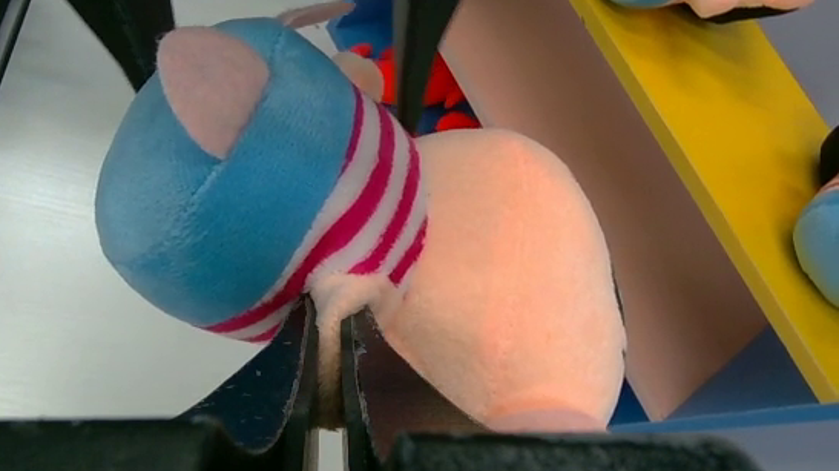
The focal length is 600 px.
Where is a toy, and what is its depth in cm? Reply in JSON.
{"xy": [261, 184], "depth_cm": 12.8}
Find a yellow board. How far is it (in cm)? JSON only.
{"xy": [724, 108], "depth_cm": 43.8}
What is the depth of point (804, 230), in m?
0.388
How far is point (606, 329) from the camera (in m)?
0.158
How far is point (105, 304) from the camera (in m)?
0.480
